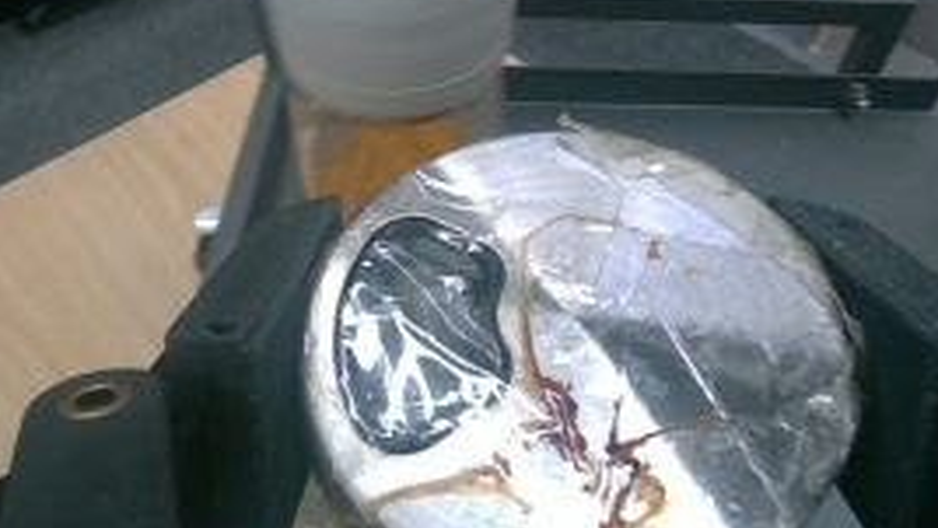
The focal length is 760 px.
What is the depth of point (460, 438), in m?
0.069
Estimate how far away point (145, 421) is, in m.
0.062
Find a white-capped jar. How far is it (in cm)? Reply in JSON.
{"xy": [386, 5], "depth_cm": 14.8}
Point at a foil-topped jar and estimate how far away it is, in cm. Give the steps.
Position in the image: (582, 365)
Edge pixels: (306, 374), (855, 374)
Size in pixels = 855 - 306 = 549 px
Real size ≈ 5.4 cm
Distance from the camera = focal length × real size / size in pixels = 760 × 5.4 / 549 = 7.5 cm
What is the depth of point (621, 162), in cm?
9.0
